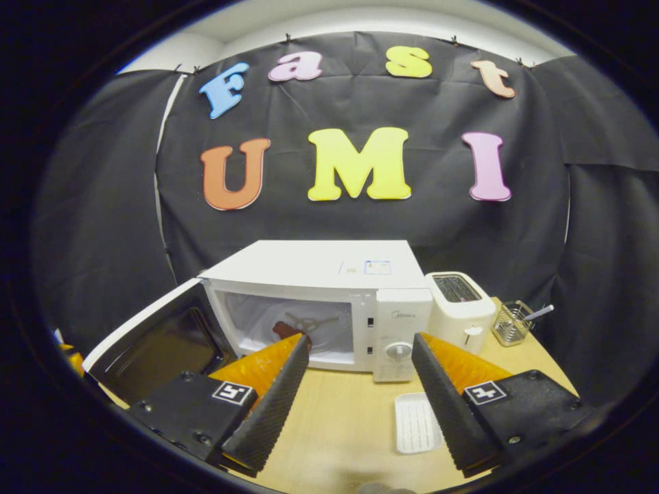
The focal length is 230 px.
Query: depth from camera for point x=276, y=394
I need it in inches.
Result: Looks like 3.0 in.
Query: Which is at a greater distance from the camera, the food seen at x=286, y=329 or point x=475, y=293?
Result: The food seen at x=286, y=329 is deeper.
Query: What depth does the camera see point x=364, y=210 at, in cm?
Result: 75.8 cm.
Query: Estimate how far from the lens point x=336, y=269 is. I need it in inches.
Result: Approximately 15.1 in.
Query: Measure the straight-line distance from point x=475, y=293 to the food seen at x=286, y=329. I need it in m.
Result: They're about 0.446 m apart.
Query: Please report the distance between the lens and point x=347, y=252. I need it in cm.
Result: Looks like 48.0 cm.
